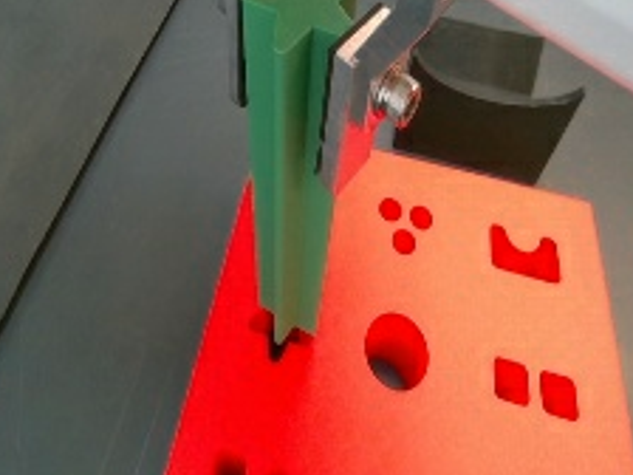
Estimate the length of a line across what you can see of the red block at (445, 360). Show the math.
Real size ≈ 23.1 cm
Edges: (199, 360), (617, 360)
Size in pixels = 617 - 199 = 418 px
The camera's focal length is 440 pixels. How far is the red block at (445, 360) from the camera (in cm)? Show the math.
Depth = focal length × real size / size in pixels = 440 × 23.1 / 418 = 24.3 cm
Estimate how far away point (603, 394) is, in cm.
23.3
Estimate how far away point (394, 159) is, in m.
0.309
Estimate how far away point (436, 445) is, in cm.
22.3
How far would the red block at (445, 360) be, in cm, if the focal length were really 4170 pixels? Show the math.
Depth = focal length × real size / size in pixels = 4170 × 23.1 / 418 = 230.4 cm
